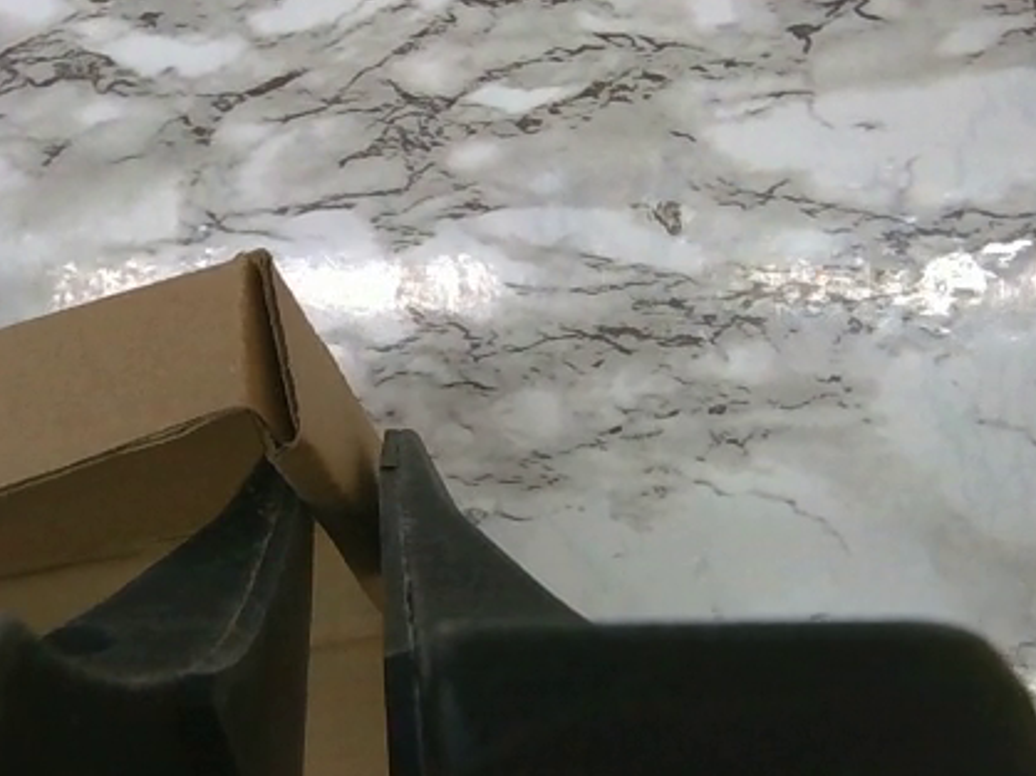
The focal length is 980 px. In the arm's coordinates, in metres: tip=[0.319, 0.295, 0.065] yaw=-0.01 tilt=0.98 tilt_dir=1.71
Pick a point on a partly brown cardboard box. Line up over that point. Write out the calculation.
Partly brown cardboard box: at (18, 467)
Going straight down, the gripper lands at: (351, 458)
Gap right in the image ~ -0.026 m
Gap up in the image ~ 0.002 m
Image right, in the arm's axes = (cos(yaw), sin(yaw)) = (cos(-0.01), sin(-0.01)) = (1.000, -0.010)
Image up, in the arm's axes = (-sin(yaw), cos(yaw)) = (0.010, 1.000)
Move = gap right * image right + gap up * image up = -0.026 * (1.000, -0.010) + 0.002 * (0.010, 1.000) = (-0.026, 0.002) m
New position = tip + move = (0.319, 0.295) + (-0.026, 0.002) = (0.293, 0.297) m
Length of the move = sqrt((-0.026)**2 + 0.002**2) = 0.026 m
Lined up to begin with (within 0.02 m)? 0.026 >= 0.02, so no
